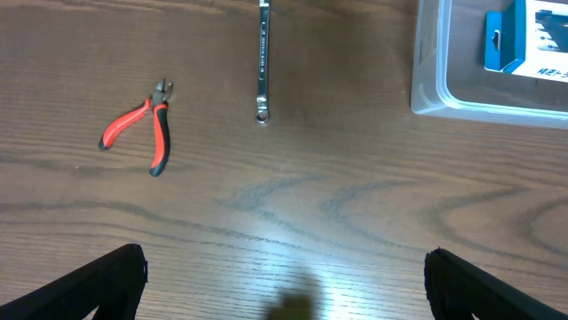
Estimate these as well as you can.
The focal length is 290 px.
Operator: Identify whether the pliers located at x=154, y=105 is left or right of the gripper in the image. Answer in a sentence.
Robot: Aligning the TCP with the pliers located at x=154, y=105 requires a shift to the left.
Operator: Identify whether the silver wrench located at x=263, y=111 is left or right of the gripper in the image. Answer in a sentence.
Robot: Aligning the TCP with the silver wrench located at x=263, y=111 requires a shift to the left.
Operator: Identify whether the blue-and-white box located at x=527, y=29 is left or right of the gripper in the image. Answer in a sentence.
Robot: Aligning the TCP with the blue-and-white box located at x=527, y=29 requires a shift to the right.
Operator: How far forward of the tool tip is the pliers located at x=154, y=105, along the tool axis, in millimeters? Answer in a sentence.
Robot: The axial distance from the jaws to the pliers located at x=154, y=105 is 257mm.
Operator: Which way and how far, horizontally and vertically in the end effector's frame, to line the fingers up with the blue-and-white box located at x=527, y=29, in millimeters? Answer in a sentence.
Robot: To line the gripper up with the blue-and-white box located at x=527, y=29 in its own frame, it should move 230mm right and 64mm up.
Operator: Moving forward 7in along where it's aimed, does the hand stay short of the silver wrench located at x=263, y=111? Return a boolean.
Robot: True
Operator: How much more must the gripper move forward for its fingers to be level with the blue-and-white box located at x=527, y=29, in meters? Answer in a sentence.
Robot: Along the gripper's pointing direction, the blue-and-white box located at x=527, y=29 lies ahead of the fingertips by 0.229m.
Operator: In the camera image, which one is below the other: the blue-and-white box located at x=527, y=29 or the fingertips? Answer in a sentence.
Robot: In the camera image, the fingertips are below the blue-and-white box located at x=527, y=29.
